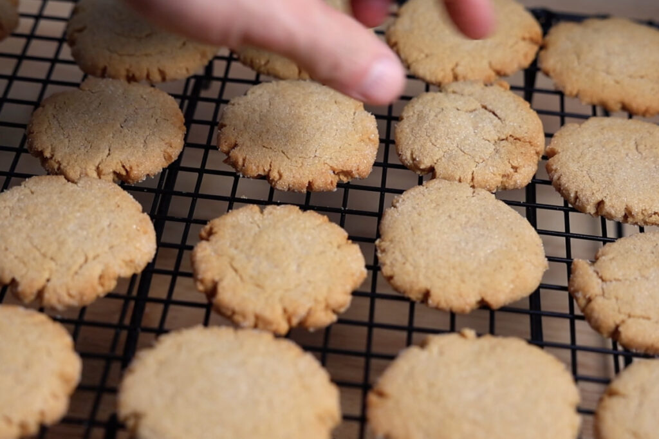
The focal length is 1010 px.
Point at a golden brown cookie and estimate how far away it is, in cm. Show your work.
Position in the image: (277, 267)
Edge pixels: (192, 257), (364, 277)
Size in pixels = sqrt((364 - 192)^2 + (277 - 257)^2) = 173 px
Real size ≈ 6.2 cm
Distance = focal length * real size / size in pixels = 1010 * 6.2 / 173 = 36.2 cm
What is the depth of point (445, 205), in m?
0.38
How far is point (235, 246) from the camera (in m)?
0.37
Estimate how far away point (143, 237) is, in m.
0.37
